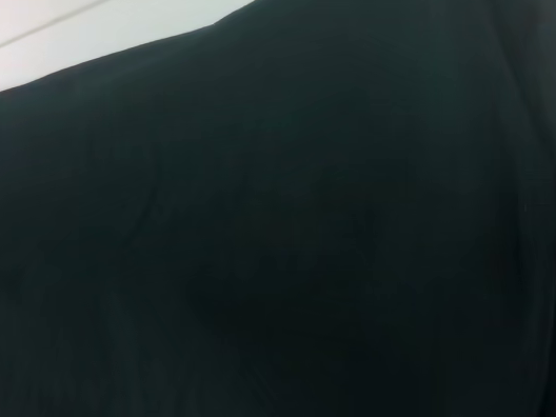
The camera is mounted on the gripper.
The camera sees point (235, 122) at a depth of 325 mm.
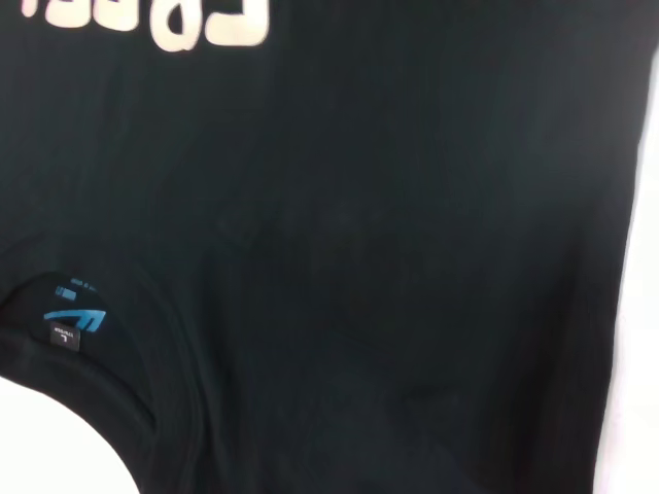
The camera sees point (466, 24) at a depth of 229 mm.
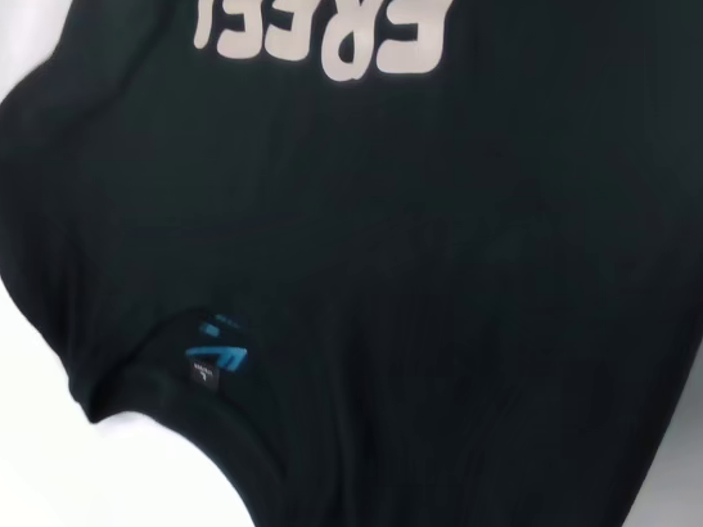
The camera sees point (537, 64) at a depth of 285 mm.
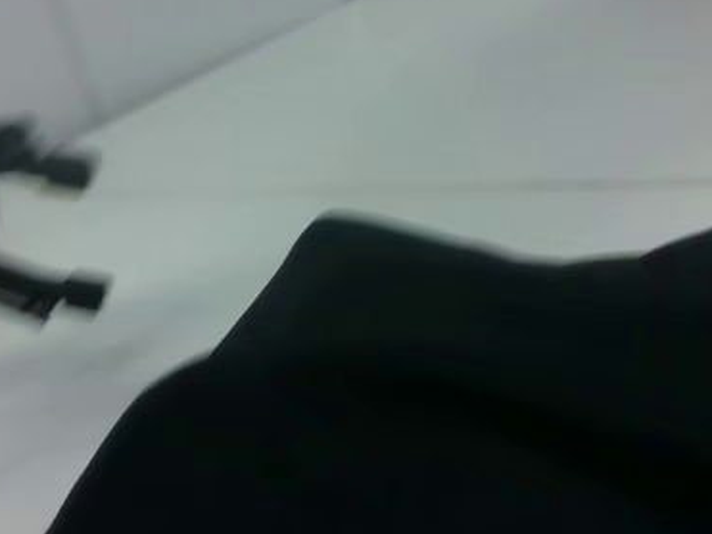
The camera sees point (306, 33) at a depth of 1316 mm.
